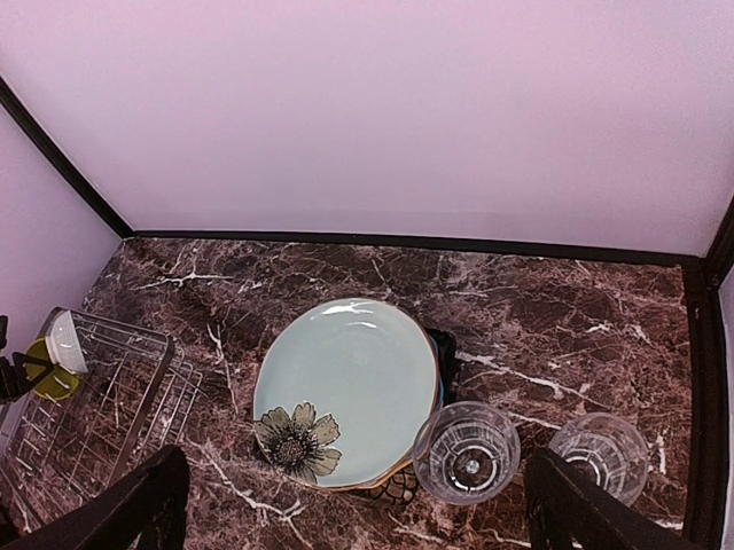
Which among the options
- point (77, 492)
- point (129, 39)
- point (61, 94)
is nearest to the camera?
point (129, 39)

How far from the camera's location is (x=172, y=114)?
0.505m

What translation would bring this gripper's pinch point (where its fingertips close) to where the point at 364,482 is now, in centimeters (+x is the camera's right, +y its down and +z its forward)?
(0.6, 12.1, 20.4)

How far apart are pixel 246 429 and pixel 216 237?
15.34 inches

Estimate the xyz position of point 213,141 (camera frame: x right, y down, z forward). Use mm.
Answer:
(-210, -198, 530)

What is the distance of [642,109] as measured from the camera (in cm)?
28.2

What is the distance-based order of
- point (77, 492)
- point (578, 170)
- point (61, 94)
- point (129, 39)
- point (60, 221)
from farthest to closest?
1. point (60, 221)
2. point (61, 94)
3. point (77, 492)
4. point (129, 39)
5. point (578, 170)

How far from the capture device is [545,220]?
0.445 meters

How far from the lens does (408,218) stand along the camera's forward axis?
21.06 inches

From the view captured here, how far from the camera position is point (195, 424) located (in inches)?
18.55

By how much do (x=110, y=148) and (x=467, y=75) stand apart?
0.654 meters

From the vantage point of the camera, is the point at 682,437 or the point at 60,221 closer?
the point at 682,437

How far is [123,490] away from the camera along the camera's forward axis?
0.217 ft

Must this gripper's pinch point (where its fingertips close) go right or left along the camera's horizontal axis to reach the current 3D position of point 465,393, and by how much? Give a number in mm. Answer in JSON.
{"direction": "right", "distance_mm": 113}

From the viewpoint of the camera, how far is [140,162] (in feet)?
2.084

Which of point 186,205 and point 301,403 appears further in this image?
point 186,205

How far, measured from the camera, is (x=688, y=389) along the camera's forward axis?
0.952 feet

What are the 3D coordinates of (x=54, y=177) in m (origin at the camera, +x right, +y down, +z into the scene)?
(-0.713, -0.234, 0.719)

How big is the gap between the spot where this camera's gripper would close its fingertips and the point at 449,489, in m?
0.259

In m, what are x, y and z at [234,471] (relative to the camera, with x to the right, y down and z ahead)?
(-0.145, 0.233, 0.413)

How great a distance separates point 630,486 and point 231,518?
41.2 cm

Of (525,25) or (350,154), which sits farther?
(350,154)

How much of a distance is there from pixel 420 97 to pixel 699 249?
1.313 ft

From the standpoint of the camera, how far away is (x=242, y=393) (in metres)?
0.479

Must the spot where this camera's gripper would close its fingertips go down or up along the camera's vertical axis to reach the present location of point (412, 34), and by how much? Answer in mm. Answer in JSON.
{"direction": "up", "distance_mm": 278}

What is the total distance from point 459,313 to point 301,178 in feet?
0.929

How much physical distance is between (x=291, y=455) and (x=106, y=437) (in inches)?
15.14
